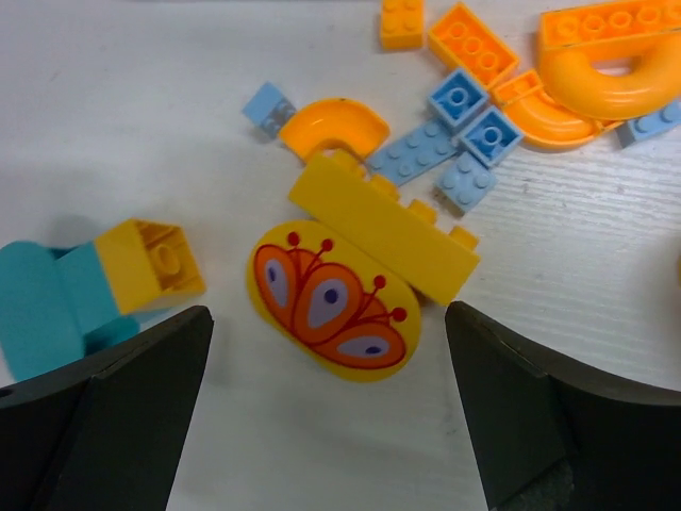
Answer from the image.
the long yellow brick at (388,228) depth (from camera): 0.135 m
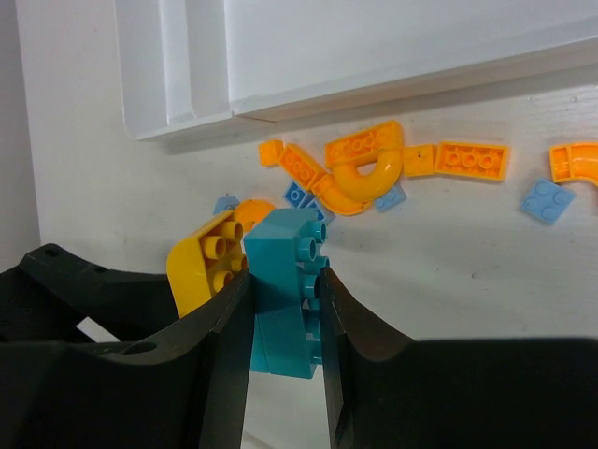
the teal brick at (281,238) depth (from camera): 0.132 m
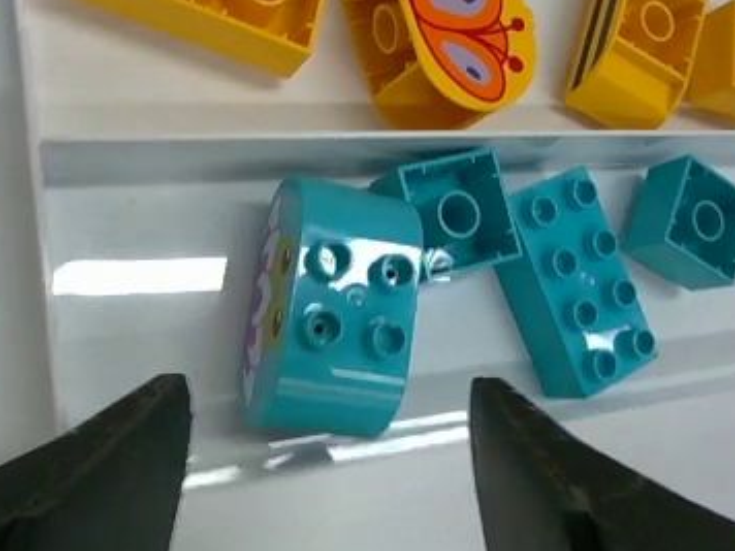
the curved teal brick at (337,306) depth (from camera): 0.184 m
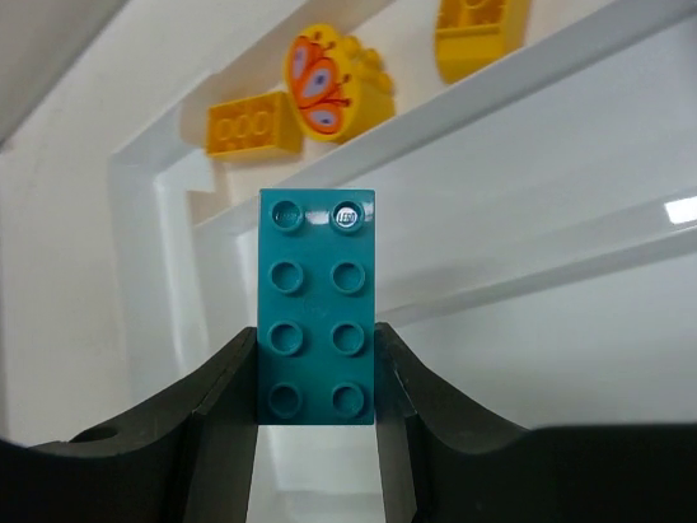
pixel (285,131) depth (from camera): 0.276 m
